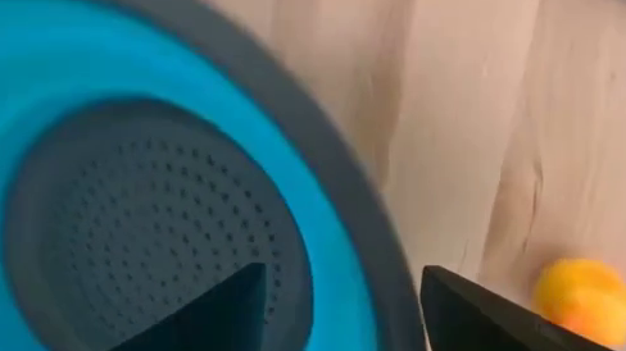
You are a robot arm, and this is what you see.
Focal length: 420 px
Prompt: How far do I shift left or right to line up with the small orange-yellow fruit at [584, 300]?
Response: Looks like 3.1 inches right.

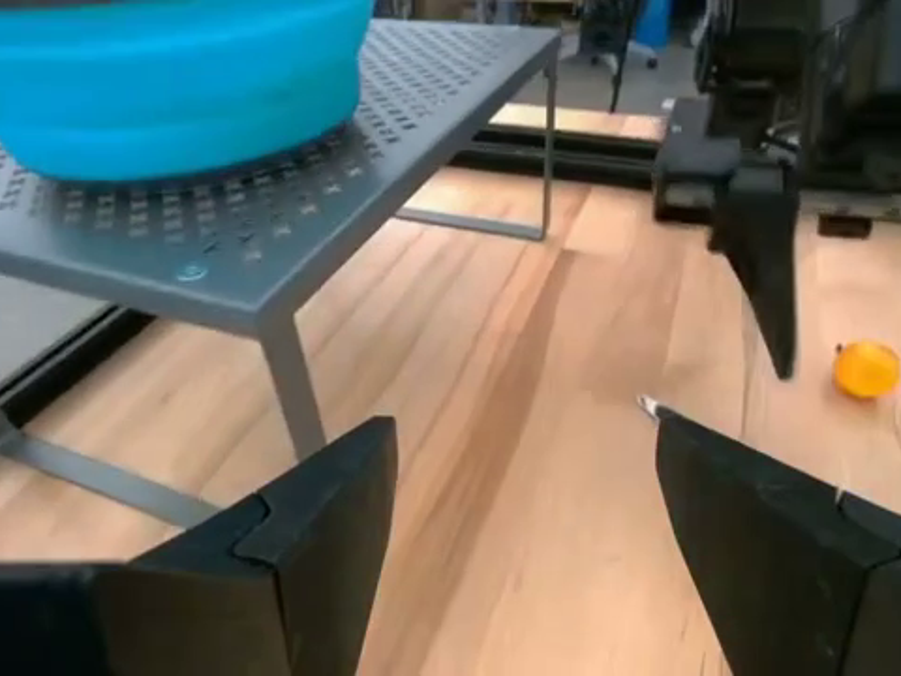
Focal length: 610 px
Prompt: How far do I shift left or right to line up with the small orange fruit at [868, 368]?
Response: Looks like 8.0 inches right.

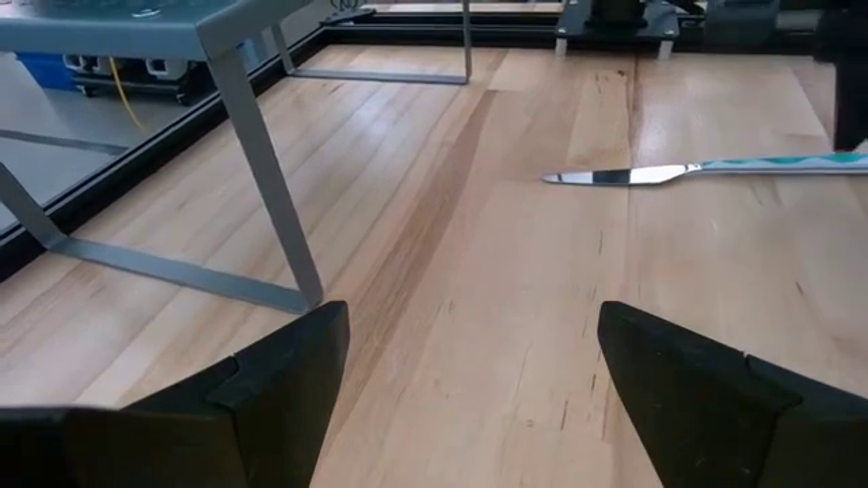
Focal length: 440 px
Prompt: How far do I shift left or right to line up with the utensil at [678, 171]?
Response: Looks like 6.3 inches right.

